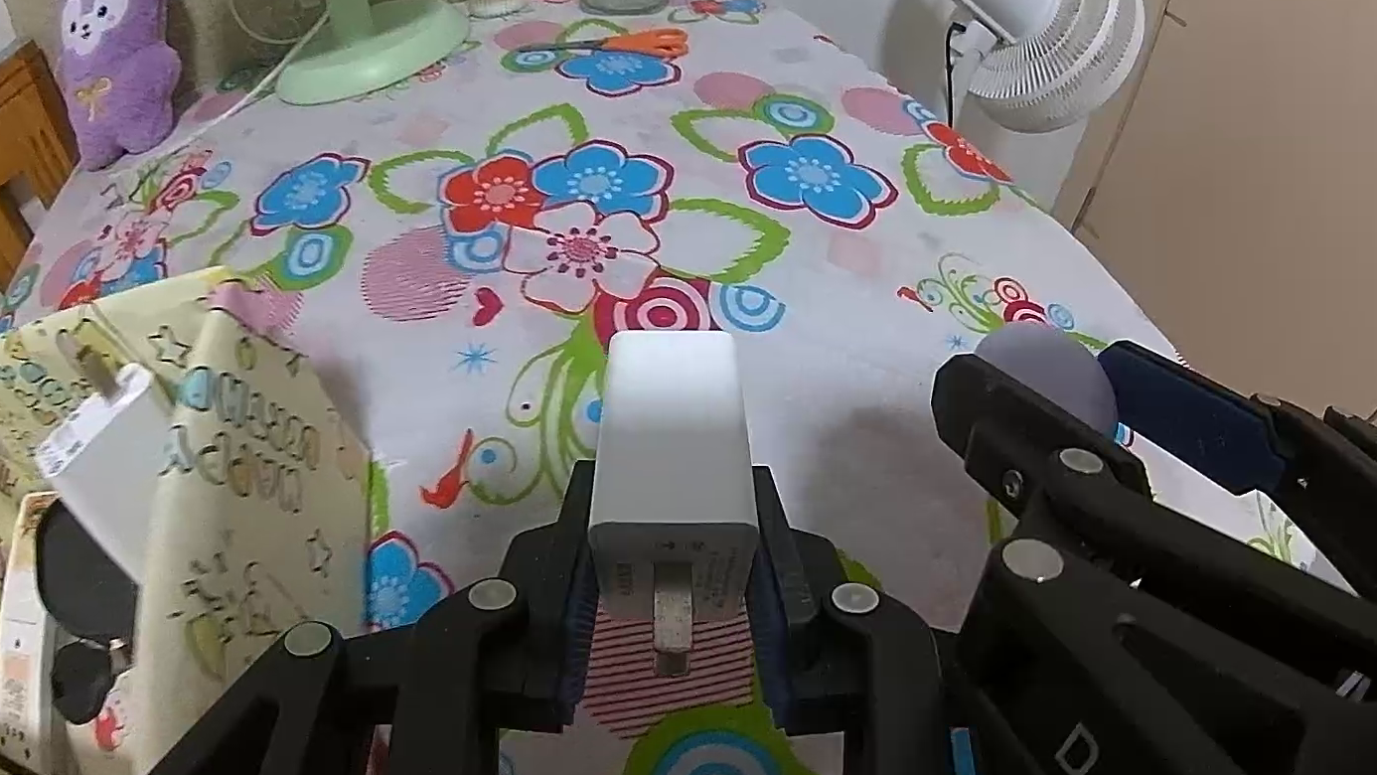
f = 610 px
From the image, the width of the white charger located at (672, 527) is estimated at 0.025m.
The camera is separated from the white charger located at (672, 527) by 0.089m.
